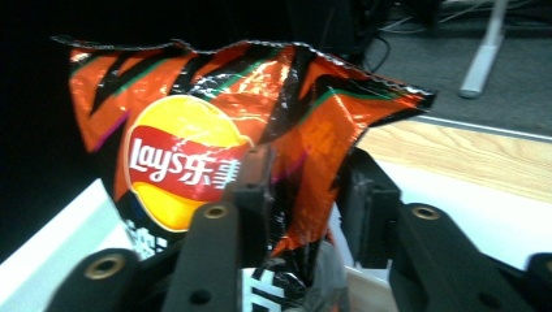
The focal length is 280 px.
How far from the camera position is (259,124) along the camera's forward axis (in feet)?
0.302

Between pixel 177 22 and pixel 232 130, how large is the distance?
3.892 feet

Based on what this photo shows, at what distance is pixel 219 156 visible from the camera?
4.06 inches

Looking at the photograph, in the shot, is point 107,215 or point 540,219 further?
point 107,215

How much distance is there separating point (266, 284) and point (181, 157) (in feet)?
0.188

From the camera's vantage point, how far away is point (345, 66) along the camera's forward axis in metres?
0.082

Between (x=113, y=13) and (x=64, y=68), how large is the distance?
0.791 feet

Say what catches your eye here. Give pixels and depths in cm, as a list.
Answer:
- shiny bag [195, 142]: 11.2 cm

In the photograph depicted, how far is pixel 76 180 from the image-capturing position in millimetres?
963

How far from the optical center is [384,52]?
1.525 metres

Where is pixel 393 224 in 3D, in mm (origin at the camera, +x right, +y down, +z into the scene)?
(30, 17, 71)

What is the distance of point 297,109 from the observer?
89 millimetres

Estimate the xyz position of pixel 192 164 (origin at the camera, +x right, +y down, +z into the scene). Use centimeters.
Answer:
(-3.3, 0.3, 11.1)

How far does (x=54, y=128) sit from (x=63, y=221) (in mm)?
702

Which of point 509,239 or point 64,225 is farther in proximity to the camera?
point 64,225

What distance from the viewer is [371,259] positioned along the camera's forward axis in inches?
2.99

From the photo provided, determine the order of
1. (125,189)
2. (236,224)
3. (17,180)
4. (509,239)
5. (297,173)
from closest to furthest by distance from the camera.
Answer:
(236,224)
(297,173)
(125,189)
(509,239)
(17,180)

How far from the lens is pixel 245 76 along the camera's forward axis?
0.306ft
